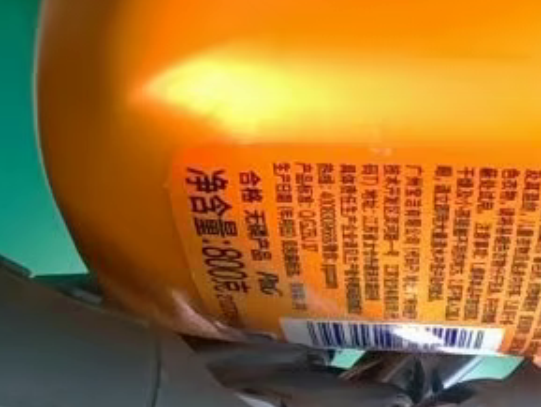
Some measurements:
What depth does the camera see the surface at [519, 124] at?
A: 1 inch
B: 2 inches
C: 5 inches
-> C
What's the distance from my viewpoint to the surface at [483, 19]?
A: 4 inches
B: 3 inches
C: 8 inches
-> A
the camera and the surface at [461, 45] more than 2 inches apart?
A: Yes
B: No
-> A
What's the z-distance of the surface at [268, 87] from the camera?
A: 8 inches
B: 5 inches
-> B
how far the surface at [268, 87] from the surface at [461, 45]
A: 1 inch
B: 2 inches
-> A
